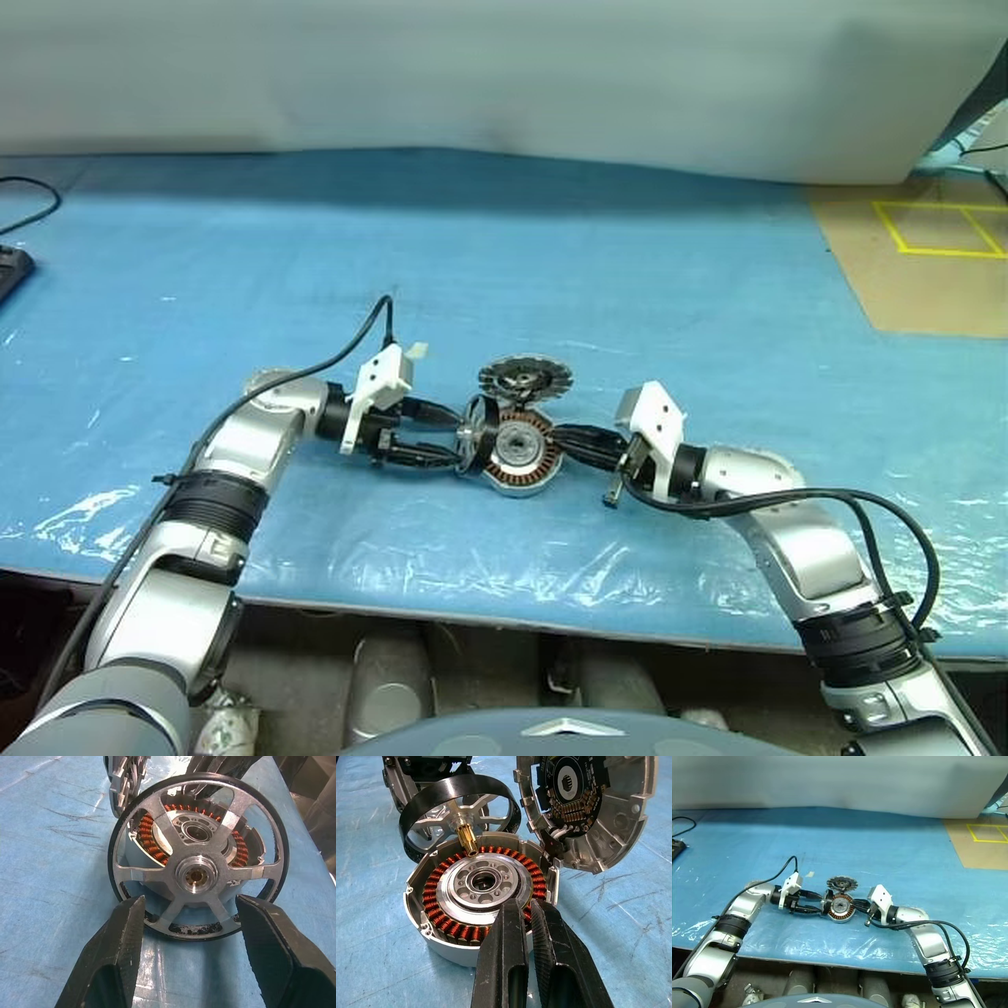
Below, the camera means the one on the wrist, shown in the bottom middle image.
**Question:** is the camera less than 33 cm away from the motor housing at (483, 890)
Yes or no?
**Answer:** yes

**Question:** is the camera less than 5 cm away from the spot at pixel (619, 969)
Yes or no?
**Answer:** no

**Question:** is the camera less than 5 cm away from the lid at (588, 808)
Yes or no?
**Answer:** no

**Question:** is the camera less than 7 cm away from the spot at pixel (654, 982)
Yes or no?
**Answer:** no

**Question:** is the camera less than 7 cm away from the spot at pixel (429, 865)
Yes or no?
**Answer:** no

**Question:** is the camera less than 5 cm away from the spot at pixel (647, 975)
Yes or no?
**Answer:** no

